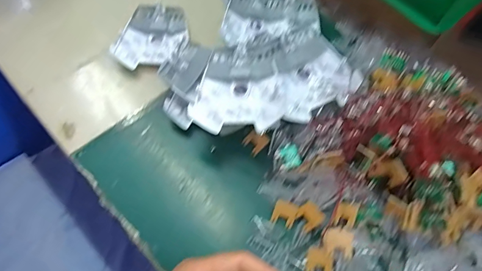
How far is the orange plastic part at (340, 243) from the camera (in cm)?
36.2
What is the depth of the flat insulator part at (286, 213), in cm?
39.7
